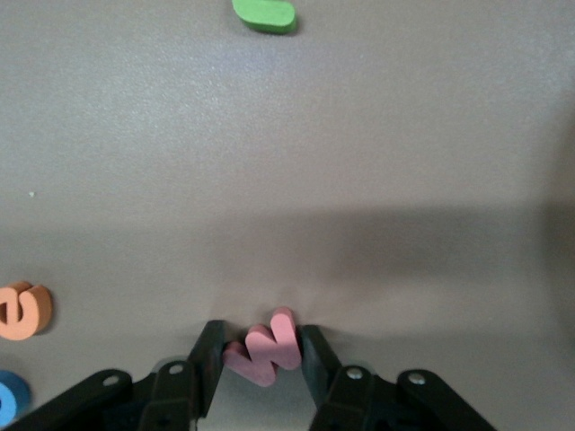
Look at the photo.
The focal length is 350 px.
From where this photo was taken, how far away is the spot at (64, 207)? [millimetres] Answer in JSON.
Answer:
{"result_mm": 154}
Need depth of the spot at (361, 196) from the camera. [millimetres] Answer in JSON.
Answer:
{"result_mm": 142}
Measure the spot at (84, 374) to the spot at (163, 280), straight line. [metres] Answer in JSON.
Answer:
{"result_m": 0.063}
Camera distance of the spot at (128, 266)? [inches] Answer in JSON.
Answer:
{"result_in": 6.1}
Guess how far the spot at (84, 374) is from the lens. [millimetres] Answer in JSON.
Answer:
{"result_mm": 164}
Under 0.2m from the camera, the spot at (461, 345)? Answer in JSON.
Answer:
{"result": true}
